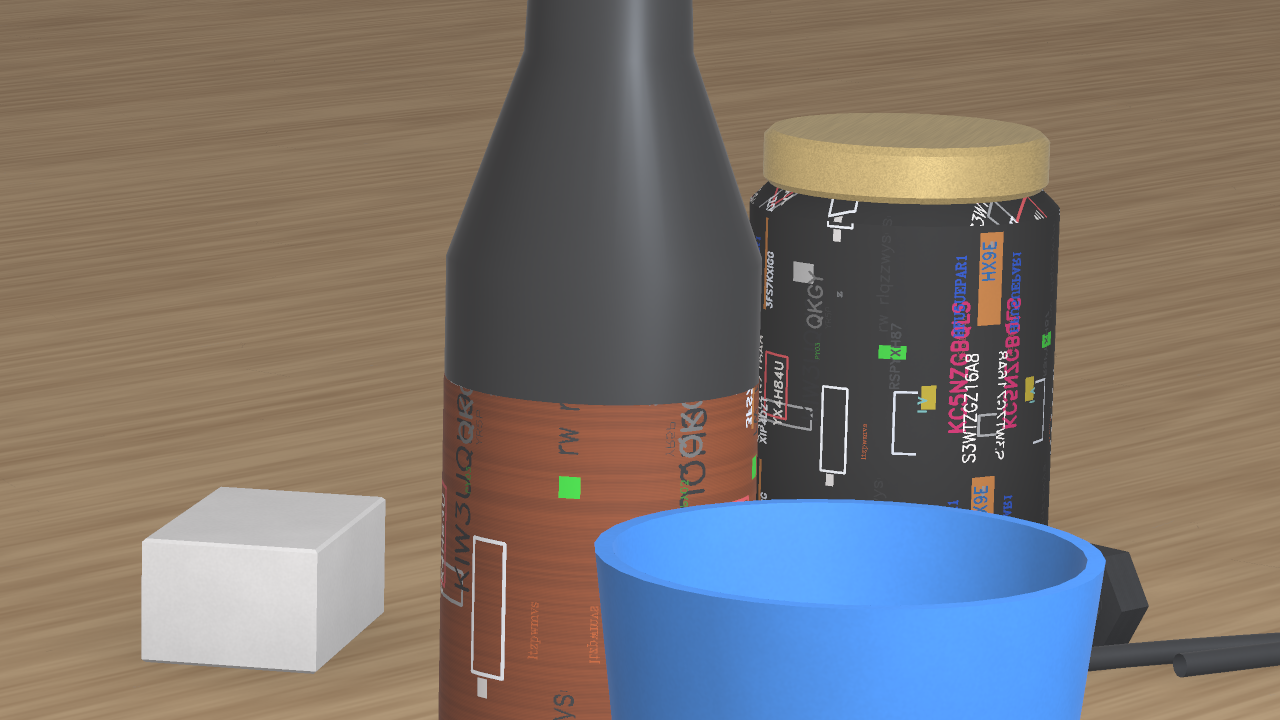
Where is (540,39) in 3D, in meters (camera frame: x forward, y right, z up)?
(0.896, -0.019, 0.060)

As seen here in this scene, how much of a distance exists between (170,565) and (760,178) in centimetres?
88.8

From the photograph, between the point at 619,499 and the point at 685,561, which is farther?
the point at 619,499

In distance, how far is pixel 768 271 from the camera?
4.215 feet

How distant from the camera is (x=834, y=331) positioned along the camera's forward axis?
4.167 ft

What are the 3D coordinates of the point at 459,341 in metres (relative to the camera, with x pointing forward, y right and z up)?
(0.902, -0.034, 0.003)

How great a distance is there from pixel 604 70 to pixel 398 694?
286 millimetres

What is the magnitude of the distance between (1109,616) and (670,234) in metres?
0.332

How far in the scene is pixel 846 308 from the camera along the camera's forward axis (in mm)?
1268

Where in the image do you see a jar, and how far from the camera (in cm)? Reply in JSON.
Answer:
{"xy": [907, 312], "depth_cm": 126.4}

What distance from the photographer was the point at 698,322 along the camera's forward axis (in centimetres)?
89.1

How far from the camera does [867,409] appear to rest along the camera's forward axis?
1.270 m

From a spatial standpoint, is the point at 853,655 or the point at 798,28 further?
the point at 798,28

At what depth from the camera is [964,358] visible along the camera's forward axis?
1.269m

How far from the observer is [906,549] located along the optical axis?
83.8 cm

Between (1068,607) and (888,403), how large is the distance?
49.2 cm

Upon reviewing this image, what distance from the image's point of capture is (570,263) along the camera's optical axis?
88.5cm

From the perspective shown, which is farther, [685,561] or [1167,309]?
[1167,309]
